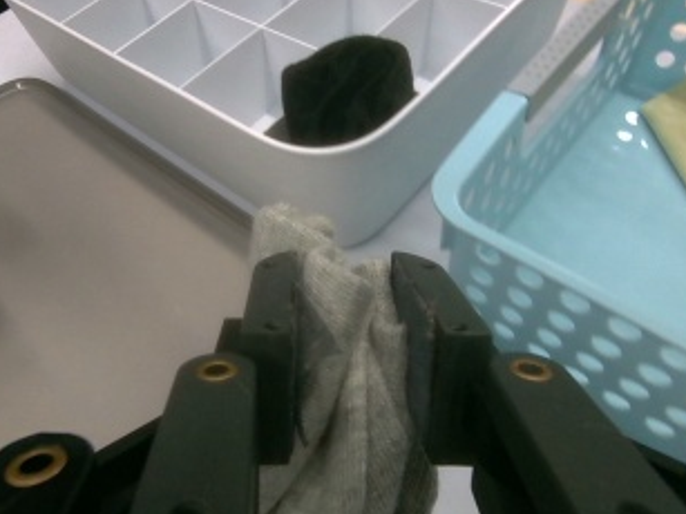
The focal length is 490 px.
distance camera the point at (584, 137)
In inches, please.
11.1 in
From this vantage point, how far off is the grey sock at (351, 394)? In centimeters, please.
8.5 cm
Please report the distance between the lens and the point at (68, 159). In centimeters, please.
30.8 cm
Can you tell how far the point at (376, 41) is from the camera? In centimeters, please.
22.2 cm
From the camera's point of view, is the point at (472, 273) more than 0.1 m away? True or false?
true
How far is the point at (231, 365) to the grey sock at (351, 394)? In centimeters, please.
2.6 cm
